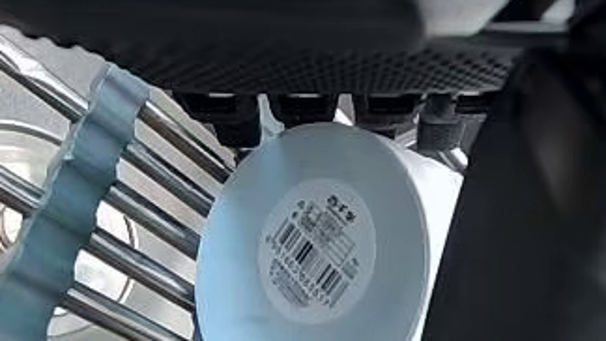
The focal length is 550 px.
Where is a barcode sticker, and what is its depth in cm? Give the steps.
Pixel: (318, 237)
Edges: (317, 180), (317, 323)
Size in the image = 323 − 180 = 143 px
Real size ≈ 3.0 cm
Distance from the camera = focal length × real size / size in the image = 550 × 3.0 / 143 = 11.5 cm
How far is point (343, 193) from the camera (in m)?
0.114
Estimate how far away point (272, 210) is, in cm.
12.1
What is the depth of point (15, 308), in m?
0.103
